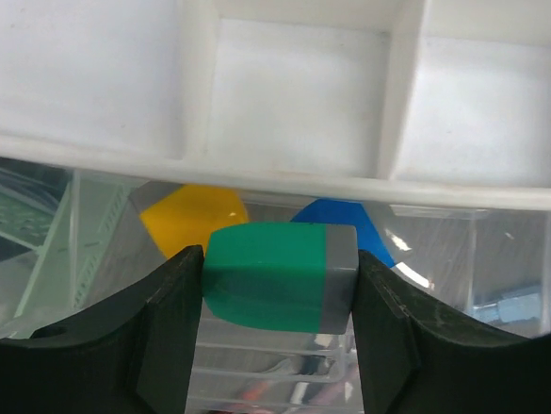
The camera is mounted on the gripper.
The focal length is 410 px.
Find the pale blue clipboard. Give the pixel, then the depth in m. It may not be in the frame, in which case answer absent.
absent
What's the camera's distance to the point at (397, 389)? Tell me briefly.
0.083 meters.
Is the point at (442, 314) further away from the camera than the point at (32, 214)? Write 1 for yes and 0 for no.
0
